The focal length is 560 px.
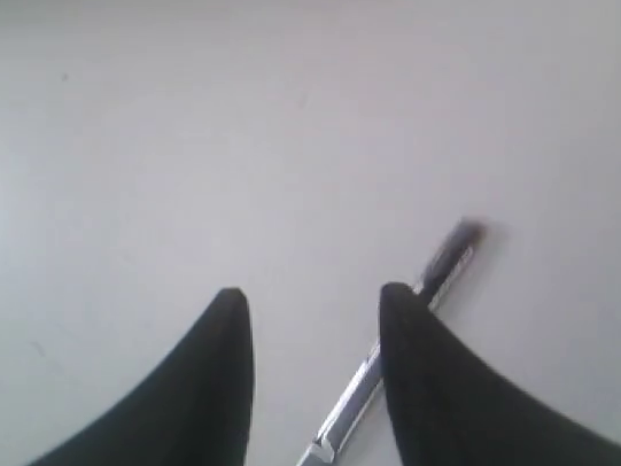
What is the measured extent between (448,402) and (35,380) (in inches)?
9.68

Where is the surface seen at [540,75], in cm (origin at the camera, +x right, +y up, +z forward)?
(8.7, 6.0, 21.5)

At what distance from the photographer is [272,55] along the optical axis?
25.1 centimetres

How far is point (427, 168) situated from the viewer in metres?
0.22

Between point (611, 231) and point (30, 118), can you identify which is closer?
point (611, 231)

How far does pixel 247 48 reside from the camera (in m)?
0.26

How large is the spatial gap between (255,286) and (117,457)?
0.17 metres

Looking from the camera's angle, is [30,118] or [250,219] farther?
[30,118]

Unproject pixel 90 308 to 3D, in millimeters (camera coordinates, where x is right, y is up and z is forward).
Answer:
(-103, -35, 265)

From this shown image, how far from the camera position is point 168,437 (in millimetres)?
72

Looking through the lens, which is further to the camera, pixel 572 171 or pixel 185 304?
pixel 185 304

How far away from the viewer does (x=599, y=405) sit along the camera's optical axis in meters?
0.20

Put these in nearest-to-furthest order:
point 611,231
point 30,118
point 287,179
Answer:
point 611,231
point 287,179
point 30,118

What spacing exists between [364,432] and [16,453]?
22.7cm

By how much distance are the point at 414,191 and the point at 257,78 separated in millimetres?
88

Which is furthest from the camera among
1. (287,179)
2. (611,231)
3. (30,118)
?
(30,118)

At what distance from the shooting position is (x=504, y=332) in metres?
0.21

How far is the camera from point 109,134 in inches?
10.67

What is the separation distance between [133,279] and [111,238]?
2.3cm

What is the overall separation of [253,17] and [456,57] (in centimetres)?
9.4

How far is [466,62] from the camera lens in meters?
0.22

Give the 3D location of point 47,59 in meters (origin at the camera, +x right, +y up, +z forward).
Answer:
(-0.136, 0.090, 0.289)

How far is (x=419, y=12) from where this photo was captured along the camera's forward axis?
23.2cm
